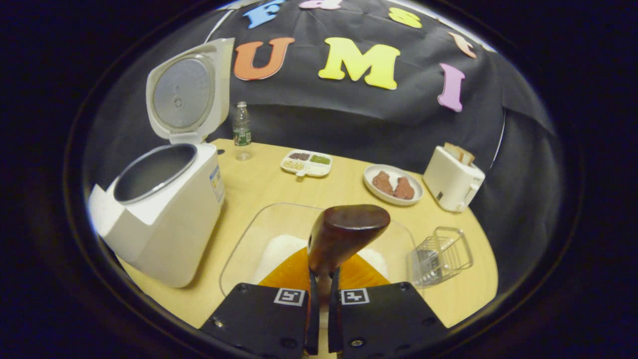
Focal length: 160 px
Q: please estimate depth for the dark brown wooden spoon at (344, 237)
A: 2.6 in
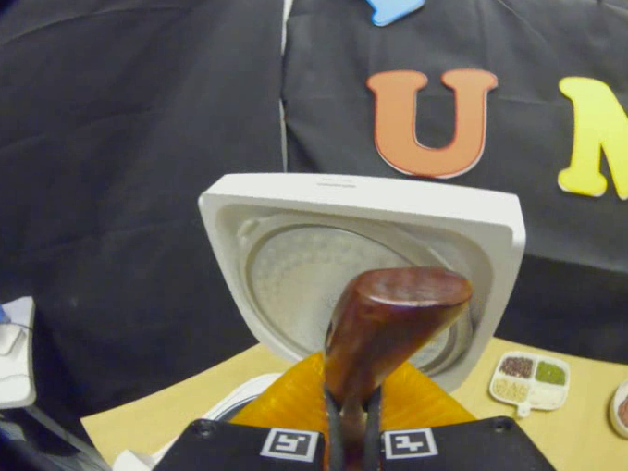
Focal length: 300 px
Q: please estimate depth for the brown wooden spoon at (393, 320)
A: 2.6 in
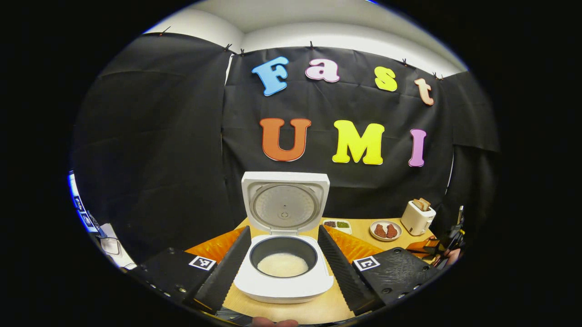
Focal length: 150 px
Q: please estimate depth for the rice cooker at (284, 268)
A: 13.5 in
